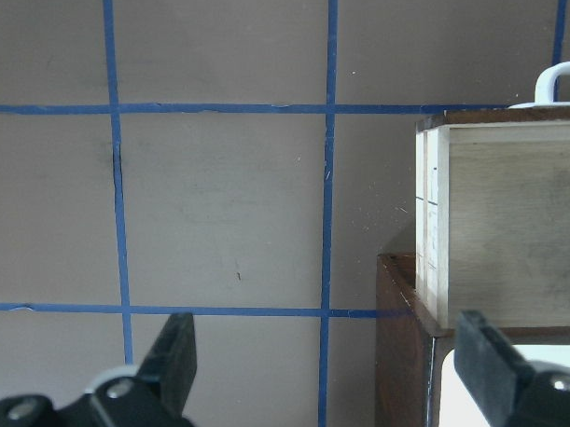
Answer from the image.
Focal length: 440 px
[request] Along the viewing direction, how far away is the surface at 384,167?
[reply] roughly 47.3cm
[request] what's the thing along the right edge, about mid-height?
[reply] It's a pale wooden box or drawer sitting in a dark brown wooden case.
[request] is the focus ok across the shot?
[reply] Surface is sharp, gripper fingers blurry
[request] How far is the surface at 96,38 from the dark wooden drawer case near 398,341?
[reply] roughly 43.0cm
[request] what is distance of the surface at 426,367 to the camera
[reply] roughly 30.0cm
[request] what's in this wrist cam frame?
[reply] A grey surface marked with a blue grid, a dark wooden case with a pale wooden box-like part on the right, and dark gripper fingers at the bottom corners.
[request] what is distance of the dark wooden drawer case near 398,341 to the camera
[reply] roughly 38.5cm
